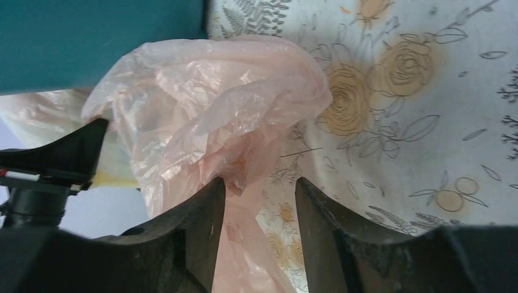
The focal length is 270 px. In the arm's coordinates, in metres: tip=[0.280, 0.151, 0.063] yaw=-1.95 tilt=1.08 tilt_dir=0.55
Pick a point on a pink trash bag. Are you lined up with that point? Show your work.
Pink trash bag: at (223, 110)
Spot straight below the gripper: (332, 160)
Gap right in the image: about -0.019 m
Gap up in the image: about 0.040 m
Image right, in the arm's axes = (cos(yaw), sin(yaw)) = (cos(-1.95), sin(-1.95)) = (-0.370, -0.929)
Image up, in the arm's axes = (-sin(yaw), cos(yaw)) = (0.929, -0.370)
Move = gap right * image right + gap up * image up = -0.019 * (-0.370, -0.929) + 0.040 * (0.929, -0.370) = (0.044, 0.003) m
New position = tip + move = (0.280, 0.151) + (0.044, 0.003) = (0.324, 0.154) m
Length of the move = sqrt(0.044^2 + 0.003^2) = 0.044 m
Lined up (within 0.02 m)? 0.044 >= 0.02, so no
